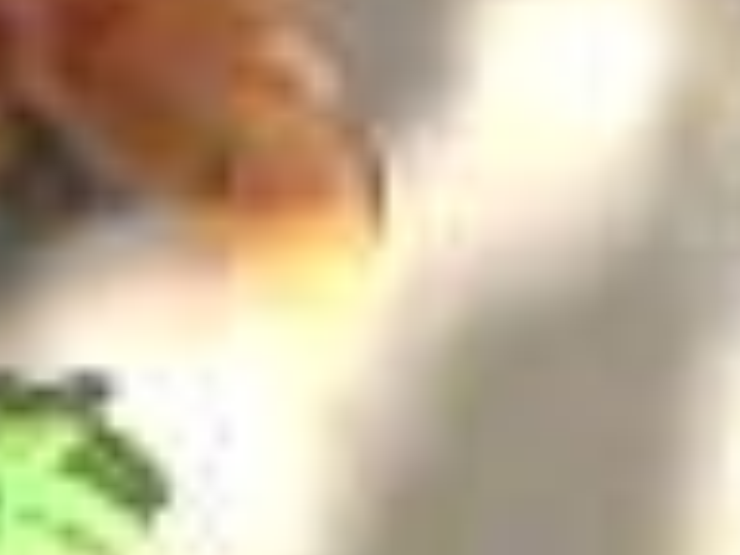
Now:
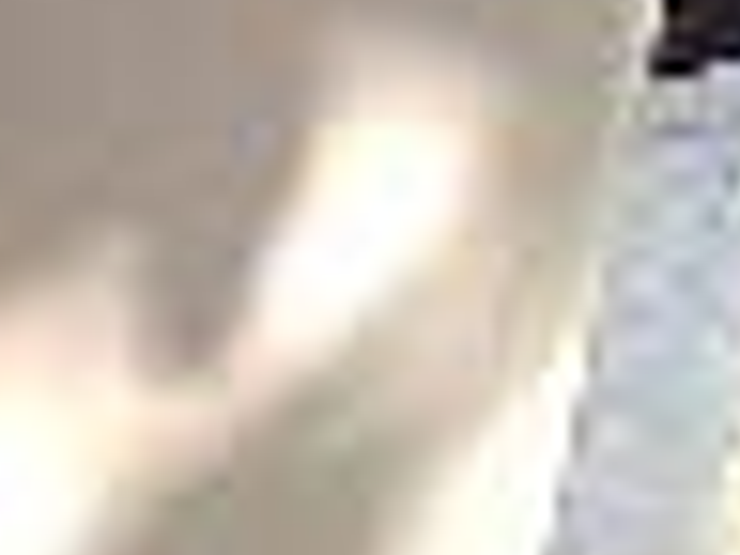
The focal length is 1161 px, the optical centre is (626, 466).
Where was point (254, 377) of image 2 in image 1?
[502, 235]
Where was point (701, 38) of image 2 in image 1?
out of view
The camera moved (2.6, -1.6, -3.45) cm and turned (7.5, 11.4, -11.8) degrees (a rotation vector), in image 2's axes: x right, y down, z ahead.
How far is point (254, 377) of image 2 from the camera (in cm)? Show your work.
Match in image 1: (502, 235)
Lens distortion: too large to triangulate
Depth by eye ≈ 36.6 cm
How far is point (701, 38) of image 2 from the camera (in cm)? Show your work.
Match in image 1: out of view, so can't triangulate
Depth by eye ≈ 158.7 cm
